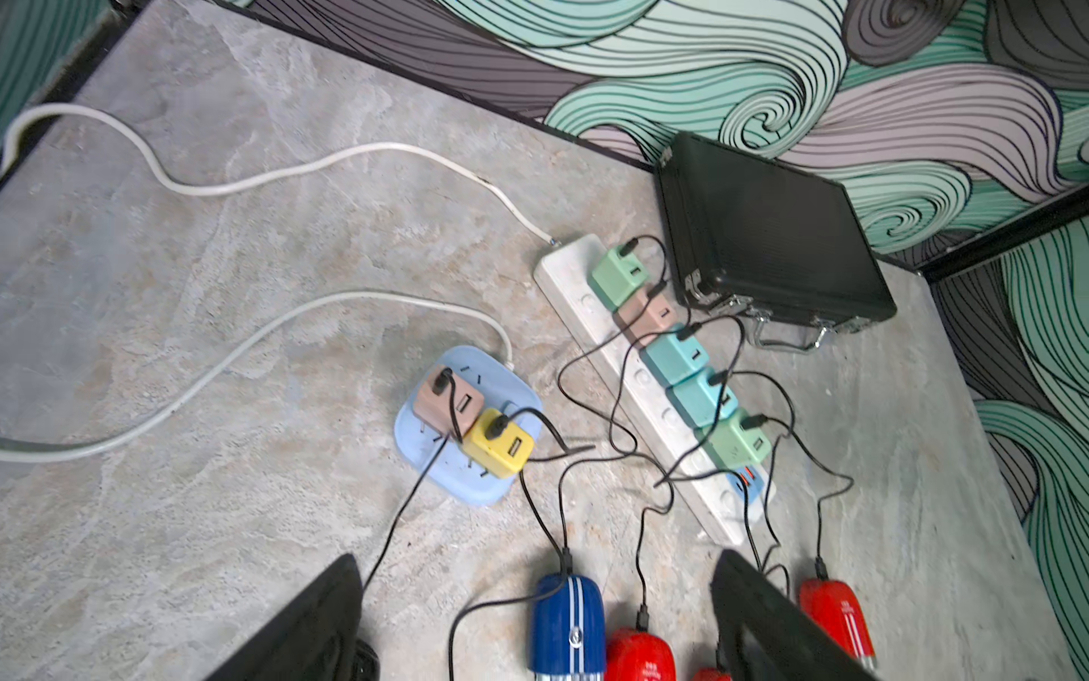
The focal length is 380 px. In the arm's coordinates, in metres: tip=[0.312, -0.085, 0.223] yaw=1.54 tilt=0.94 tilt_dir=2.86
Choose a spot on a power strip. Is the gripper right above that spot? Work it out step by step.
Power strip: pixel (712, 497)
Spot straight below the gripper: (445, 542)
Error right in the image ≈ 0.224 m
Error up in the image ≈ 0.030 m
Image right, in the arm's axes = (cos(yaw), sin(yaw)) = (cos(1.54), sin(1.54)) = (0.031, 1.000)
Image up, in the arm's axes = (-sin(yaw), cos(yaw)) = (-1.000, 0.031)
Move = error right × image right + error up × image up = 0.224 × (0.031, 1.000) + 0.030 × (-1.000, 0.031) = (-0.023, 0.225) m
Goal = tip + move = (0.312, -0.085) + (-0.023, 0.225) = (0.289, 0.140) m
Distance to move = √((-0.023)² + 0.225²) = 0.226 m
Lined up (within 0.02 m)? 0.226 ≥ 0.02, so no
